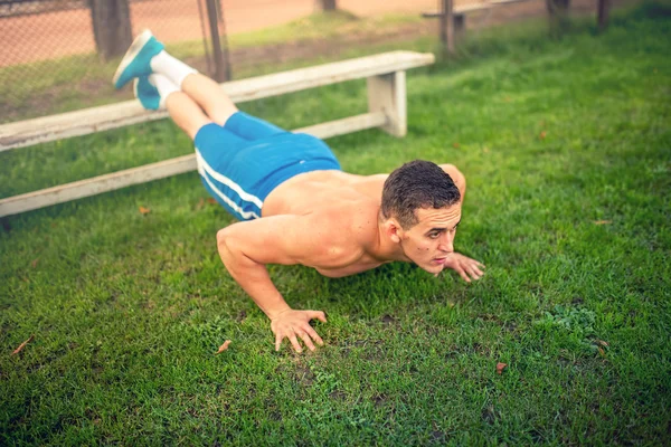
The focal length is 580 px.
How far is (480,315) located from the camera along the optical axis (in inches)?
130

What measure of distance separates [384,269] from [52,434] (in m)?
2.03

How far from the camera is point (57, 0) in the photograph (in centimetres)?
616

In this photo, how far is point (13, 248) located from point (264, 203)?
85.9 inches

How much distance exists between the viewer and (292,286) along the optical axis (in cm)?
369

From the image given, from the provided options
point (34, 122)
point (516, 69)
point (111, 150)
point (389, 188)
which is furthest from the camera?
point (516, 69)

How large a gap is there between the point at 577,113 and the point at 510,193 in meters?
2.05

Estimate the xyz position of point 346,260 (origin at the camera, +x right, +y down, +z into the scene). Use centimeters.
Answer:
(6, 20, 305)

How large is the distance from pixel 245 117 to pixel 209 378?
207 cm

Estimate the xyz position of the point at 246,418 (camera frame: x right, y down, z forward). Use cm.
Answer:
(-42, 91, 272)

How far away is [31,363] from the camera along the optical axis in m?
3.17

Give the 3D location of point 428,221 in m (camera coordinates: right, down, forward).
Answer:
(0.44, -0.01, 2.72)

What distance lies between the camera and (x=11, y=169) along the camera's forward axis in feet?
18.2

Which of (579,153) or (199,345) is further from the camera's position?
(579,153)

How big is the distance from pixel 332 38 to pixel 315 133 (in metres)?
3.52

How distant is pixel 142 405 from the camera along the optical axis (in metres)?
2.85

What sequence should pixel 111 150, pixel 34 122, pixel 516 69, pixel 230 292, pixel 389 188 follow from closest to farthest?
pixel 389 188 → pixel 230 292 → pixel 34 122 → pixel 111 150 → pixel 516 69

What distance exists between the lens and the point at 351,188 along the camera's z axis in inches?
130

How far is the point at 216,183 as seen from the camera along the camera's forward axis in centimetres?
400

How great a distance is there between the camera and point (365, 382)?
9.48 ft

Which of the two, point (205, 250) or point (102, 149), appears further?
point (102, 149)

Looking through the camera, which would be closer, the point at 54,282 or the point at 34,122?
the point at 54,282

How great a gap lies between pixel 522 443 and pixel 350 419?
0.75 metres
